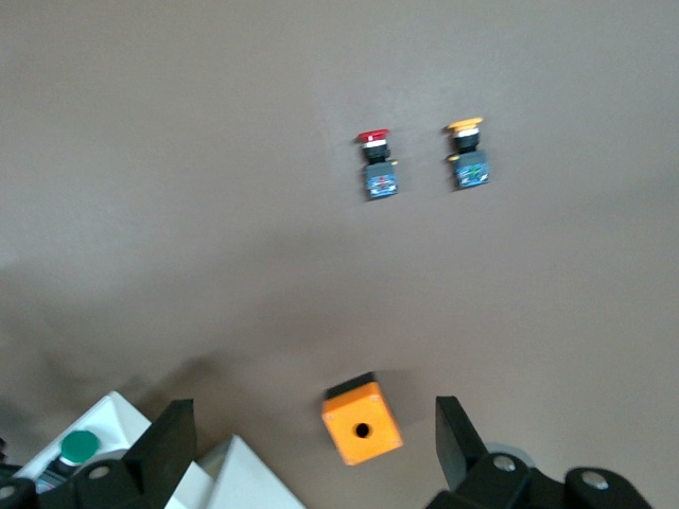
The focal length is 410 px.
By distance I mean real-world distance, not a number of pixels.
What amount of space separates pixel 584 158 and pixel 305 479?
0.57 meters

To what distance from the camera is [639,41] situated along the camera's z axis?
1.564 feet

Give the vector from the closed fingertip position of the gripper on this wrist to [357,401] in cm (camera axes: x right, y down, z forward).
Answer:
(2.9, 11.5, 33.0)

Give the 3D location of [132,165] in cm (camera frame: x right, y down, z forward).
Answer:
(-25.9, -11.1, 50.4)

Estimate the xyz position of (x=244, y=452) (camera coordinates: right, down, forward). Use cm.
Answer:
(-13.1, 26.3, 54.6)

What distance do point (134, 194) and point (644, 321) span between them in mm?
682

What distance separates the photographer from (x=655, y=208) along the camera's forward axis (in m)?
0.51

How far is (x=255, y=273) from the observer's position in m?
0.53

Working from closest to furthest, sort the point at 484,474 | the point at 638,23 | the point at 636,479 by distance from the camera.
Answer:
1. the point at 484,474
2. the point at 638,23
3. the point at 636,479

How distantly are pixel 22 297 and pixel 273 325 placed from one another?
0.33 metres

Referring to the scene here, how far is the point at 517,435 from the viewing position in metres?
0.57

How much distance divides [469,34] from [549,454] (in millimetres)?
569

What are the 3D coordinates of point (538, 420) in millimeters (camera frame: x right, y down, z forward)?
(273, 229, 567)

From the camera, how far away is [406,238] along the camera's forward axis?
1.706 feet

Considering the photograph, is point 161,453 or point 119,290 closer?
point 161,453

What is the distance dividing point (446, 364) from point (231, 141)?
0.40 meters

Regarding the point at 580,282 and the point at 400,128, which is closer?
the point at 400,128

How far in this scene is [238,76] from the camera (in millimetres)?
485

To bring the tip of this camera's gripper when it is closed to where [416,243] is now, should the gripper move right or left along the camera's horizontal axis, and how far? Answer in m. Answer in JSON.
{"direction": "right", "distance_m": 0.105}

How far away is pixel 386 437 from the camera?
1.644 feet

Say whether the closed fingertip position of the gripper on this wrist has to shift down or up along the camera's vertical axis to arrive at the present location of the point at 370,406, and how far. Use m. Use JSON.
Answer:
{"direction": "down", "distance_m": 0.122}

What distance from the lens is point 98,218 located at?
515 mm

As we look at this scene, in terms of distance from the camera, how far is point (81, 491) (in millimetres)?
97

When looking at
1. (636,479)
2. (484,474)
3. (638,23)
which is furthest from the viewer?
(636,479)

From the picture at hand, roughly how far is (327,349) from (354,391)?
0.216 ft

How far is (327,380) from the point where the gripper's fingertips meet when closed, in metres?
0.41
